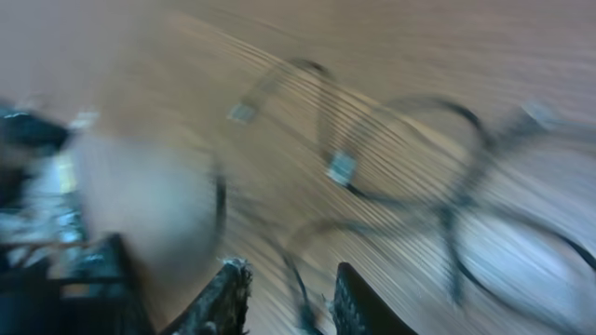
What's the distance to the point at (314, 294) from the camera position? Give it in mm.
~276 mm.
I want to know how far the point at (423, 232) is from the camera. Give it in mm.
~246 mm.
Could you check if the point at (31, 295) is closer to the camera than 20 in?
Yes.
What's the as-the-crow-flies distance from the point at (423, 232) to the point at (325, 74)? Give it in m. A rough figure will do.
~0.21 m.
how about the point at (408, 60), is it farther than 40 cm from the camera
No.
